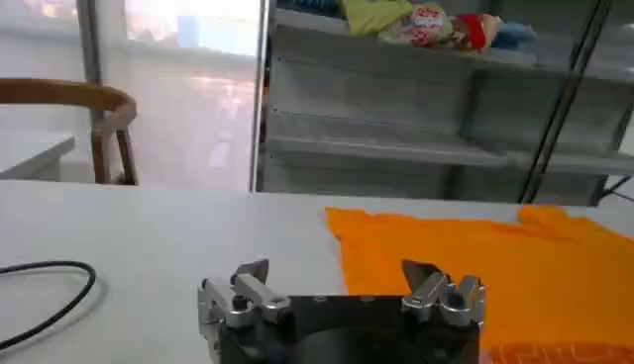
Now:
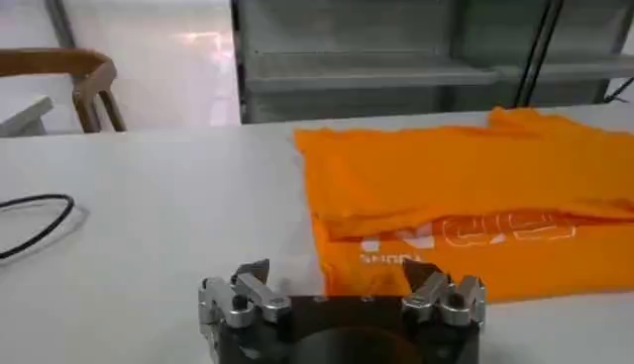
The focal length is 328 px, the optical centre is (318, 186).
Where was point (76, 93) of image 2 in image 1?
[95, 130]
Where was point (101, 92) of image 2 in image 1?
[118, 131]
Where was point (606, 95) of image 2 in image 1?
[605, 188]
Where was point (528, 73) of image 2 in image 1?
[538, 162]
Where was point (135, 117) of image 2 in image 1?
[144, 155]
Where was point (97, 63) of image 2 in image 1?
[121, 103]
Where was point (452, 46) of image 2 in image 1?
[462, 126]
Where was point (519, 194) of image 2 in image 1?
[573, 314]
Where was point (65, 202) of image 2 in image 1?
[86, 273]
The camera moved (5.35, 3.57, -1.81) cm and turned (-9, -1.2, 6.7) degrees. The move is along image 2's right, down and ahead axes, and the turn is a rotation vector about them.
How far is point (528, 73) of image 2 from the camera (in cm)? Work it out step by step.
In image 1: (538, 162)
Lens distortion: small
Corrected for the turn = (538, 162) rotated by (9, 1.2, -6.7) degrees = (548, 81)
Disparity in x = 548 - 528 = 20 px
Pixels from centre = 548 - 318 = 230 px
Depth = (focal length * move right - pixels from centre * move ahead) / disparity = (328 * 5.35 - 230 * (-1.81)) / 20 = (1754.8 - (-416.3)) / 20 = 2171.1 / 20 = 108.6 cm
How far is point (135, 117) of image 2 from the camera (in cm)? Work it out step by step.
In image 1: (144, 155)
Lens distortion: small
Corrected for the turn = (144, 155) rotated by (9, 1.2, -6.7) degrees = (143, 123)
Disparity in x = 143 - 135 = 8 px, too small to triangulate
Estimated depth ~ 154.0 cm
